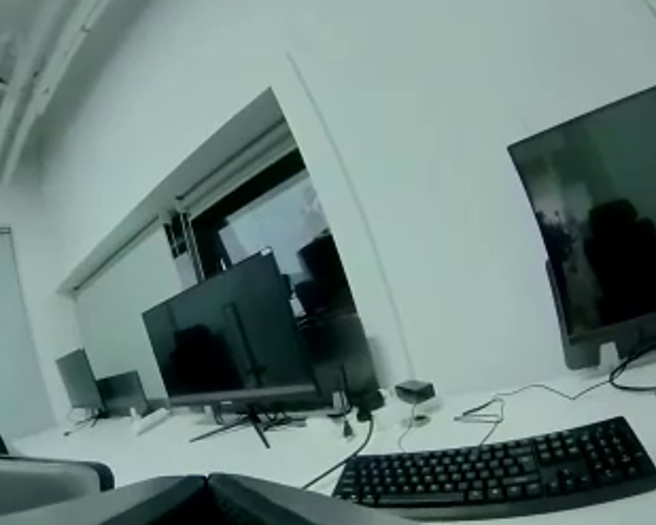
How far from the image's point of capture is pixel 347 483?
0.45 m

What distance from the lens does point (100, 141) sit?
1.53 metres

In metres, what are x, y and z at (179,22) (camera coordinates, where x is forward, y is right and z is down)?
(1.252, -0.576, -1.145)

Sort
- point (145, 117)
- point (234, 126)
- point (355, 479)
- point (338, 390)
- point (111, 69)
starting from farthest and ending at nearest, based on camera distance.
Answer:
1. point (111, 69)
2. point (145, 117)
3. point (234, 126)
4. point (338, 390)
5. point (355, 479)

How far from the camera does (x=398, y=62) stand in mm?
911

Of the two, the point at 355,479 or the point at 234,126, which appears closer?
the point at 355,479

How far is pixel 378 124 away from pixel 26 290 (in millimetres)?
2515

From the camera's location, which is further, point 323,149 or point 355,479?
point 323,149

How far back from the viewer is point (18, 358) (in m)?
1.48

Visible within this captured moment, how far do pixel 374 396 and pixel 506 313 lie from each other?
0.38 meters

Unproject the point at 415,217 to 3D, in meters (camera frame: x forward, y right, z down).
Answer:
(0.908, 0.231, -0.118)

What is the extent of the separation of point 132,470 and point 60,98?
264.6 cm

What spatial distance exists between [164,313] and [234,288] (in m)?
0.34

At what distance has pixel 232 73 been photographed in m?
1.14

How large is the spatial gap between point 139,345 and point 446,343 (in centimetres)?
164.1

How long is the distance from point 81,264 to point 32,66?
4.209 feet

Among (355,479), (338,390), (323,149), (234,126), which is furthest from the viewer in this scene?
(234,126)

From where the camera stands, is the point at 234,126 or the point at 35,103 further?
the point at 35,103

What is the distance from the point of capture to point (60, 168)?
5.890ft

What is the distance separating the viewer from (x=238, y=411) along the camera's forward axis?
3.220ft

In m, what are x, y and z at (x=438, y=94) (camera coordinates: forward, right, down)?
(0.874, 0.310, -0.441)

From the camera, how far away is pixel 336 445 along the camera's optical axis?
0.65 meters

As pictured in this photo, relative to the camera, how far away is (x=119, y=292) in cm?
171.3
